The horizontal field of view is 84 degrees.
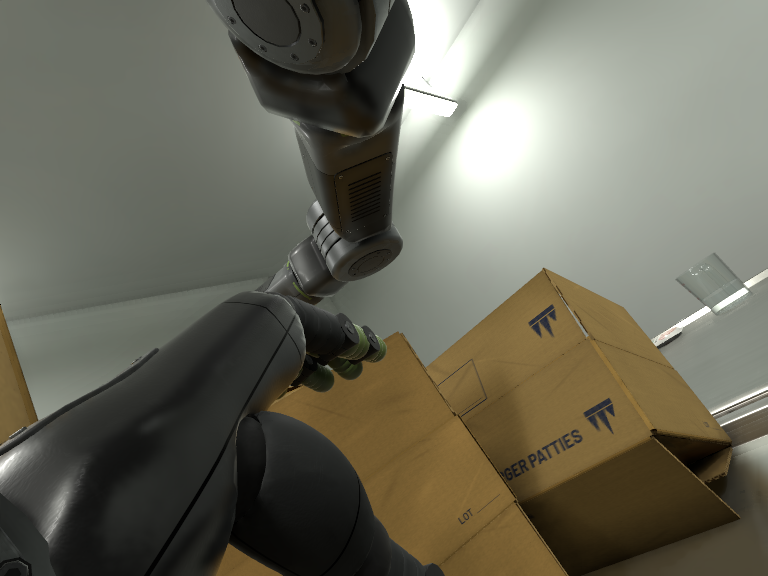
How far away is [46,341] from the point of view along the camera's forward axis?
236.9 cm

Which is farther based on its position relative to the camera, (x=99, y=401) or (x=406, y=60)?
(x=406, y=60)

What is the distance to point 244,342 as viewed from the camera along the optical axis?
4.24 inches

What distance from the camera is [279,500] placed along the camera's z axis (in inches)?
3.50

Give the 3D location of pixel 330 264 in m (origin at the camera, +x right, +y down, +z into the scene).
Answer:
(-0.062, -0.027, 0.491)

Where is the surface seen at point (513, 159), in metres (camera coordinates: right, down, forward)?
(0.748, -0.742, 2.449)

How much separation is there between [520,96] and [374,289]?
1697 millimetres

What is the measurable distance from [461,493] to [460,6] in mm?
2682

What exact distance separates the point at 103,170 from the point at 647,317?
2703 millimetres

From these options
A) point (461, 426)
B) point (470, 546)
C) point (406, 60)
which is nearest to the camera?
point (406, 60)

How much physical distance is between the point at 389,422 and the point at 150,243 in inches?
98.82

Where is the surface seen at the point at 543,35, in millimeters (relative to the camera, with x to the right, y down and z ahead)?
(839, -1328, 2231)

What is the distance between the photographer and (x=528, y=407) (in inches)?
17.07

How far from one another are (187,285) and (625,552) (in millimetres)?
3080

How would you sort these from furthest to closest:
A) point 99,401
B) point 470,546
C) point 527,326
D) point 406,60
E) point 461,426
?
point 527,326 → point 461,426 → point 470,546 → point 406,60 → point 99,401

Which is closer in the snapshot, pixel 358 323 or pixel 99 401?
pixel 99 401

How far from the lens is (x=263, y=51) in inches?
8.71

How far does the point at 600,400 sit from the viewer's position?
0.381 meters

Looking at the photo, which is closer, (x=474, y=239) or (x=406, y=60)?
(x=406, y=60)

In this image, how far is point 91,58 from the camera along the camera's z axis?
5.125 ft

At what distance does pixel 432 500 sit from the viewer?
38.2 cm

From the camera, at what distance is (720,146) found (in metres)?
1.834

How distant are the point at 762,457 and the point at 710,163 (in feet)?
6.388
